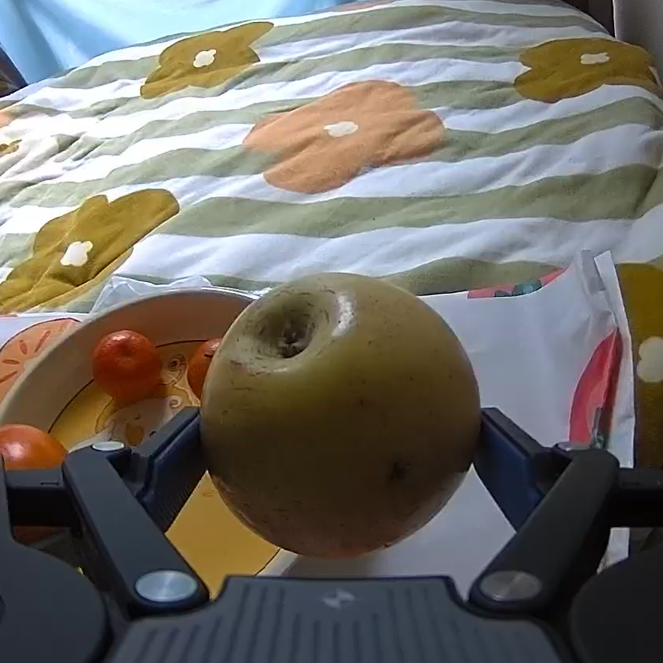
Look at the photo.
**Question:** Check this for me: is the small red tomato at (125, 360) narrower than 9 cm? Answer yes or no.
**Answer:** yes

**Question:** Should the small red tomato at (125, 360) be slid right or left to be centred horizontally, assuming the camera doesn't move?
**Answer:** right

